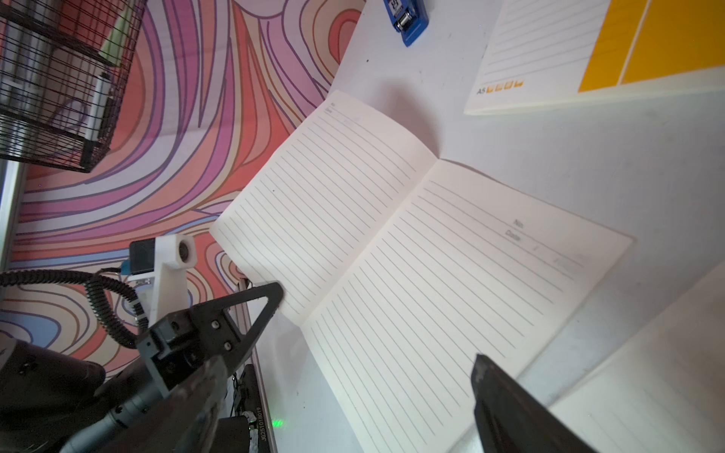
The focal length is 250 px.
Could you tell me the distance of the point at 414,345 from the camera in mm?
207

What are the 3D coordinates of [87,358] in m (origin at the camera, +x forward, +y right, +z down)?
(0.516, -0.538, 0.251)

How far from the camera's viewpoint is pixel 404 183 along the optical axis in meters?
0.252

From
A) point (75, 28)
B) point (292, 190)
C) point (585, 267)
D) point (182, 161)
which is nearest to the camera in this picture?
point (585, 267)

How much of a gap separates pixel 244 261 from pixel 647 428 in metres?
0.288

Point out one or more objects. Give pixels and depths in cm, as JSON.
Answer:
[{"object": "raised page", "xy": [325, 184], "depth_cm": 26.9}]

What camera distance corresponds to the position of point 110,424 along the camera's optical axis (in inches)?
8.28

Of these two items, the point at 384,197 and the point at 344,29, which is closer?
the point at 384,197

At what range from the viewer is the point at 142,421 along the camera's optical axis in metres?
0.065

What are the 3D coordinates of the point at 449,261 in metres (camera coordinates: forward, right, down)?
(0.202, 0.078, 0.026)

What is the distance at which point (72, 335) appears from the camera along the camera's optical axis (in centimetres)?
48.7

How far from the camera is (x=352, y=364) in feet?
0.826

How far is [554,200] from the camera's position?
0.159 m

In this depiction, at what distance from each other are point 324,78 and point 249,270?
1.374 feet

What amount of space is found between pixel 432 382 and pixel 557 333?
90 mm

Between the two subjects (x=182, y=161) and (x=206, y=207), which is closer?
(x=182, y=161)

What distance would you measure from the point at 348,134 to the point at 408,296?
0.555 feet

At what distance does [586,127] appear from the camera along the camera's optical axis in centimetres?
15.5
